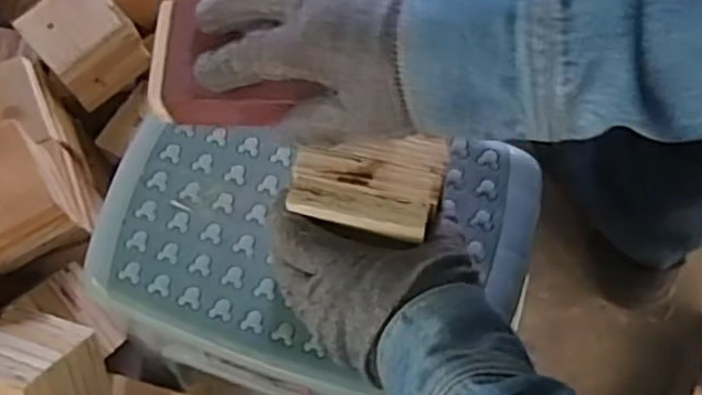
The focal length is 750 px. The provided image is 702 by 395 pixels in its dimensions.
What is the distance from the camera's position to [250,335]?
52.1 cm

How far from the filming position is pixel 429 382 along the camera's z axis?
14.99 inches

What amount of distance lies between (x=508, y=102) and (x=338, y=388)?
24.0cm

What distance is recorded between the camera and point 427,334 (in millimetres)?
402

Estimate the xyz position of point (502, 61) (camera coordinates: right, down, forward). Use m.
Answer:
(0.073, -0.065, 0.364)

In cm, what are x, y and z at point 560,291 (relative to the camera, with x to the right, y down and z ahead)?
(23.2, 10.5, 83.0)

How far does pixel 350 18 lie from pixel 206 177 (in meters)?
0.218

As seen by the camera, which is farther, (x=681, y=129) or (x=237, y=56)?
(x=237, y=56)

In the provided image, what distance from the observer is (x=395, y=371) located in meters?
0.421

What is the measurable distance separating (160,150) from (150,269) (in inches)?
3.67

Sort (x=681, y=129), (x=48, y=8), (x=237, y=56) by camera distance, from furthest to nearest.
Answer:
(x=48, y=8) > (x=237, y=56) > (x=681, y=129)

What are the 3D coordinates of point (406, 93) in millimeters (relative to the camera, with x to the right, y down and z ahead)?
(28, -53, 387)

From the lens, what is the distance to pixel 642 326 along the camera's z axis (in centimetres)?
80.5

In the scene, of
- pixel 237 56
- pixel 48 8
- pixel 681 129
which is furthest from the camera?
pixel 48 8

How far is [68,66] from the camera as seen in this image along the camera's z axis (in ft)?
2.543

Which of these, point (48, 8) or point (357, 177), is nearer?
point (357, 177)

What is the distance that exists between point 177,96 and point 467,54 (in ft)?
0.604

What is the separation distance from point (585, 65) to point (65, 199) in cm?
49.3

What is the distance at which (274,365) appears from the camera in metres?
0.522

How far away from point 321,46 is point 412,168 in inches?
4.11

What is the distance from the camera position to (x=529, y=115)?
15.25 inches

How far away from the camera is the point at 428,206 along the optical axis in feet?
1.488
